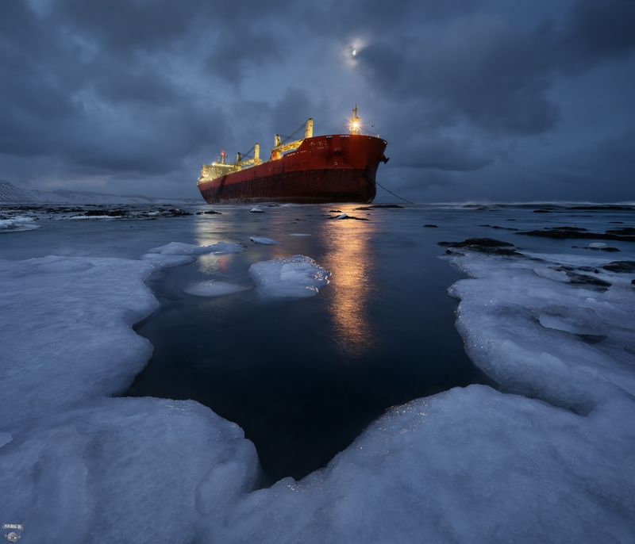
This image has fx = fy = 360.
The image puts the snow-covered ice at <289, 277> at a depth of 11 ft.
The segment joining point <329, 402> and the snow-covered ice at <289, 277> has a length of 6 ft.
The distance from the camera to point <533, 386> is 7 ft.
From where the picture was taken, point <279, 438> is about 6 ft away.
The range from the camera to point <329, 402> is 6 ft.
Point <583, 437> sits 6 ft from the camera.
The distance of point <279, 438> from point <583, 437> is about 5 ft.
